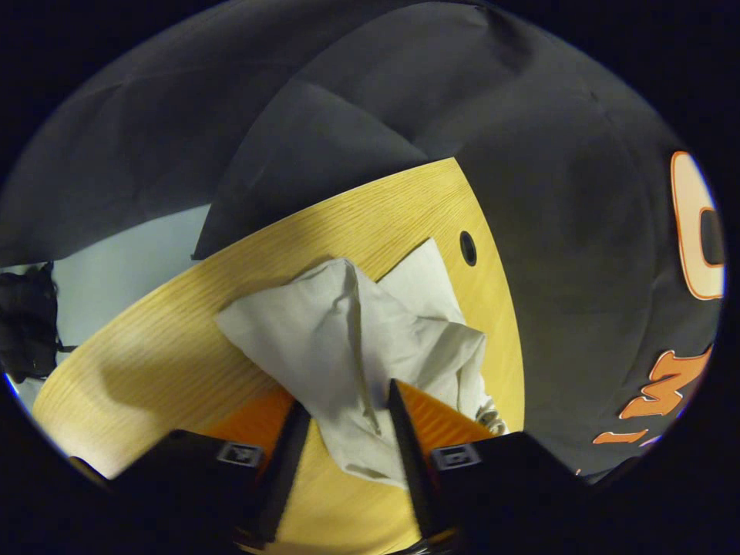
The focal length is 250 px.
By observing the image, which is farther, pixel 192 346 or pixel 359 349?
pixel 359 349

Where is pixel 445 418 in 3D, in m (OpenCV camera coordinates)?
(0.036, 0.073, 0.092)

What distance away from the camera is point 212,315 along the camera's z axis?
102 mm

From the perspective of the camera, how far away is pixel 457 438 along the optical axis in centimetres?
7.6

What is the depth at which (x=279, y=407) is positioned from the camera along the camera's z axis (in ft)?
0.314

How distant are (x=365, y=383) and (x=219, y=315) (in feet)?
0.301

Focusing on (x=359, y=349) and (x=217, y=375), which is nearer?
(x=217, y=375)

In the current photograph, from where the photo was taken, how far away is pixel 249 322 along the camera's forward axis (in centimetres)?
10.7

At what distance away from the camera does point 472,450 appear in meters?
0.061

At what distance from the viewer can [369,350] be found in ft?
0.456

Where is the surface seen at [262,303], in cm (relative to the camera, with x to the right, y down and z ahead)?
(-5.3, 1.4, 11.3)

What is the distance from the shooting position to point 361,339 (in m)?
0.136

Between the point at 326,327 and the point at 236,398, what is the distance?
0.218ft

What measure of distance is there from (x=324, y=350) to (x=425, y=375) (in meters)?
0.087

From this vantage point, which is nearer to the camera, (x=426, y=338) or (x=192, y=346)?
(x=192, y=346)

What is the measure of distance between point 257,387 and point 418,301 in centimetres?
13.7

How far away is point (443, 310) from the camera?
0.209 meters

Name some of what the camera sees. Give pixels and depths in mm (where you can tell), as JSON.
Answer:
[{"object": "white trousers", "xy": [354, 338], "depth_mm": 136}, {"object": "dark bag", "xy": [21, 324]}, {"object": "pale floor", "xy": [122, 269]}, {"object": "wooden table", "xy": [169, 347]}]
